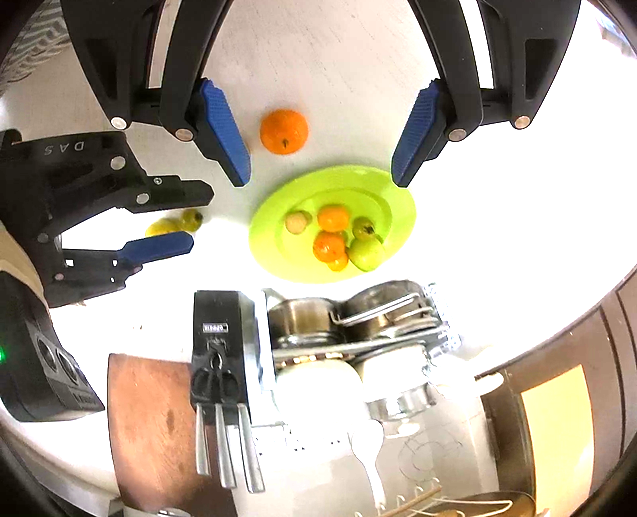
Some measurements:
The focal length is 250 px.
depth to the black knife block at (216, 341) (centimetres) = 34.9
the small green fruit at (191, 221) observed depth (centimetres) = 24.3
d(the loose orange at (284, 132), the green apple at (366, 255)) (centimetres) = 20.0
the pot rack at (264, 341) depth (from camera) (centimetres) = 34.3
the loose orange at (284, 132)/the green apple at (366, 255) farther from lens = green apple
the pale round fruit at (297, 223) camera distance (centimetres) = 27.6
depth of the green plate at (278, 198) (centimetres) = 25.0
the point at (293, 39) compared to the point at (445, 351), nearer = point at (293, 39)
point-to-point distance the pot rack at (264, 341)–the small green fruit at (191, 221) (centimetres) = 20.6
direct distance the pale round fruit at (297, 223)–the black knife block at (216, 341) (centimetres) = 24.1
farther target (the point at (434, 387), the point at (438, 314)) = point at (438, 314)
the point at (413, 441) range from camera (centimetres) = 39.8
